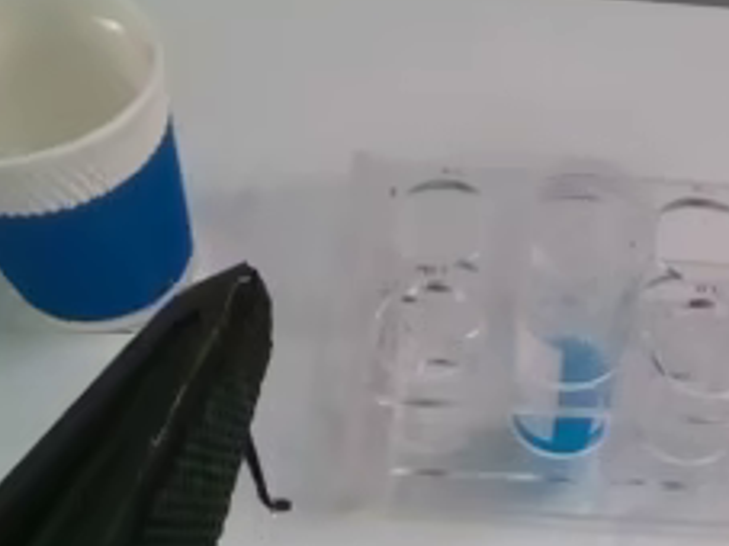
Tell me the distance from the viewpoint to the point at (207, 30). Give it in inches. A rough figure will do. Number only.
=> 18
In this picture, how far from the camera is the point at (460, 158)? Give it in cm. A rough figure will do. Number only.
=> 40
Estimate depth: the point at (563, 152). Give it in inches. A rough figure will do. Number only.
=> 16
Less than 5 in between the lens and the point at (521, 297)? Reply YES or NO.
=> NO
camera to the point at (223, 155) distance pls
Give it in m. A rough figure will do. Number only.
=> 0.41
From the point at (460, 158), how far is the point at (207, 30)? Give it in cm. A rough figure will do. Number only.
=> 13
